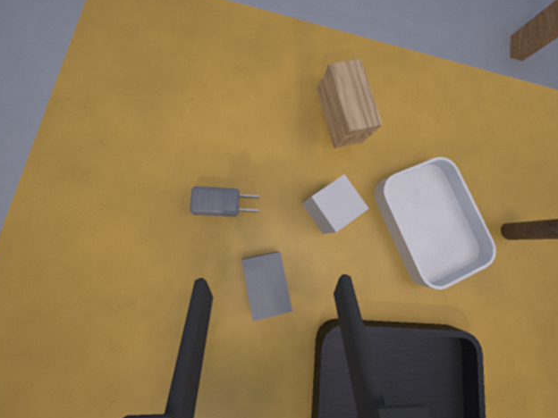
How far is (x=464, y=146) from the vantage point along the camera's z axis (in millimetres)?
265

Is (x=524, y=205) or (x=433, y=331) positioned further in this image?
(x=524, y=205)

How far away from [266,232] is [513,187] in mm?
273

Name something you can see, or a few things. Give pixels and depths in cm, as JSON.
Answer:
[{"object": "cylinder", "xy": [533, 229], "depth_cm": 22.6}, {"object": "tray", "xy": [403, 372], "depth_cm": 21.7}, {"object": "charger", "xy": [217, 201], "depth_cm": 20.6}, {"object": "block", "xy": [266, 286], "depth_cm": 19.6}]

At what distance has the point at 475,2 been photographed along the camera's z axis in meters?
1.466

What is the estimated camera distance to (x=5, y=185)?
3.248 ft

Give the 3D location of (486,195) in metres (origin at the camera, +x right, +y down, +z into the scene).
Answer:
(0.219, -0.015, 0.259)

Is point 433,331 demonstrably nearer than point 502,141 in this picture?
Yes

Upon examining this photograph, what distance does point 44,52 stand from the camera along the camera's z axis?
1.091 metres

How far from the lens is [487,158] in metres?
0.266

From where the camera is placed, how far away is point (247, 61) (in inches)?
9.68

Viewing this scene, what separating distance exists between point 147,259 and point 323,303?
0.159 m

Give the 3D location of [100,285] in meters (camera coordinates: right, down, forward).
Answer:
(-0.148, 0.063, 0.199)

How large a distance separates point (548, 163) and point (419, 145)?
0.156 metres

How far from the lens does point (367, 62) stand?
264 millimetres

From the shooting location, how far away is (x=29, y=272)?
0.193m

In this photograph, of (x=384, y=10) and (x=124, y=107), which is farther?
(x=384, y=10)

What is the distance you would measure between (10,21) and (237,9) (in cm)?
157.9
